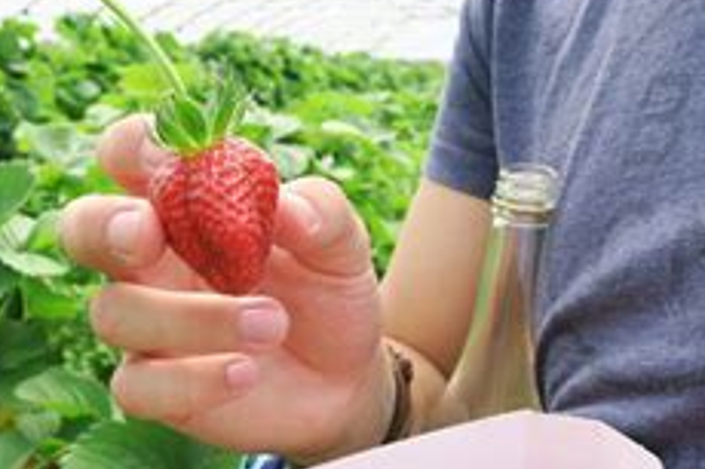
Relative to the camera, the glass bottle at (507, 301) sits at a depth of 666 millimetres.
